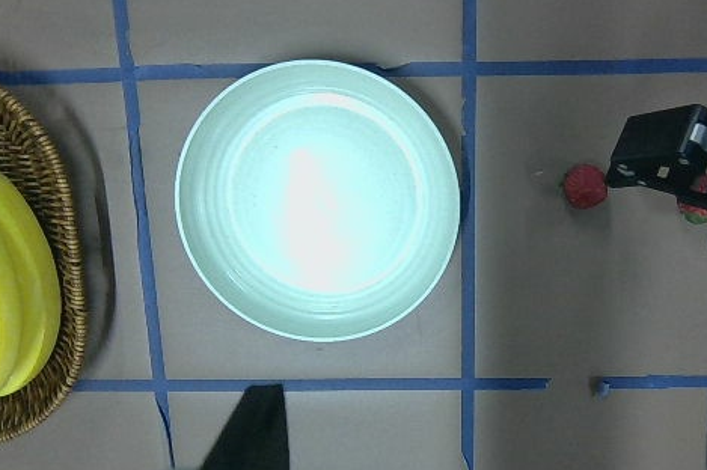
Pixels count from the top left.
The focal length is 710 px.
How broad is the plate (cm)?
19.5

